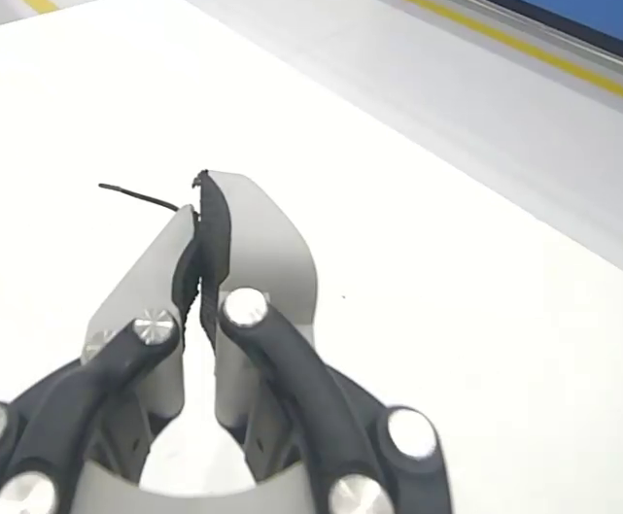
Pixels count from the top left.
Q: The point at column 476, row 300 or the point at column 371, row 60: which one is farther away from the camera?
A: the point at column 371, row 60
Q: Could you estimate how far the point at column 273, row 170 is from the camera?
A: 0.443 m
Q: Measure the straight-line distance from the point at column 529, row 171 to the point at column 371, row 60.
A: 0.670 m
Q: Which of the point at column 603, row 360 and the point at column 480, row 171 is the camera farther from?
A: the point at column 480, row 171
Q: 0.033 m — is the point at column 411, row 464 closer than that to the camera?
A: no
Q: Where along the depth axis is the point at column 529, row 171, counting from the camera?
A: 1.568 m
